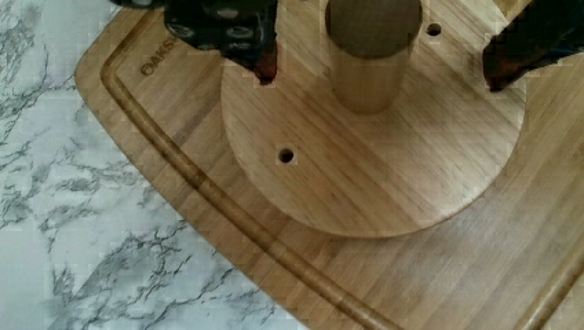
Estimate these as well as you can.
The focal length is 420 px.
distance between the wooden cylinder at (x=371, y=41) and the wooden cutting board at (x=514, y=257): 0.134 m
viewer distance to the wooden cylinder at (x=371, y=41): 0.135 m
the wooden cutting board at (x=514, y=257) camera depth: 0.203 m
